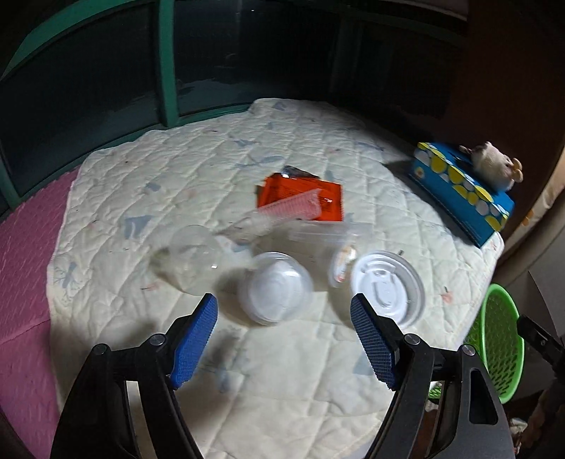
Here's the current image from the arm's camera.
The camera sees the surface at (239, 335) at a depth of 18.5 centimeters.
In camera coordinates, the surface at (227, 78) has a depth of 49.3 centimeters.
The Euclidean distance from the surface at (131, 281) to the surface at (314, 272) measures 21.2 centimeters.
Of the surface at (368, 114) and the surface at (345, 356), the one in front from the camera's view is the surface at (345, 356).
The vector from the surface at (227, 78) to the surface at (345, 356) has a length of 69.5 centimeters.
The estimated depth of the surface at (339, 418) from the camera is 13.7 centimeters.
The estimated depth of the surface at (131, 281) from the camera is 20.4 centimeters.
